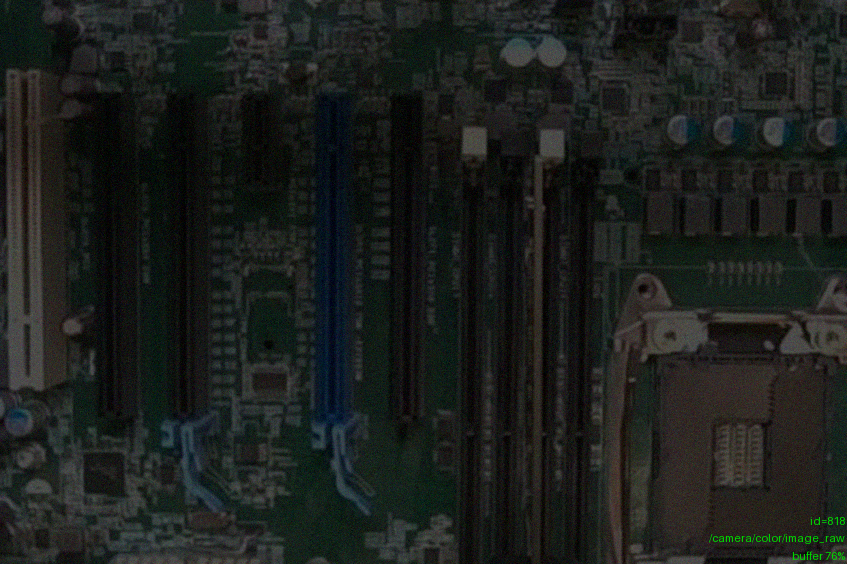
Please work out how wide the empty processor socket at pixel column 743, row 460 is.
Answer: about 0.049 meters
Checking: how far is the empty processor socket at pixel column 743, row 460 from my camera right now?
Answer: about 0.244 meters
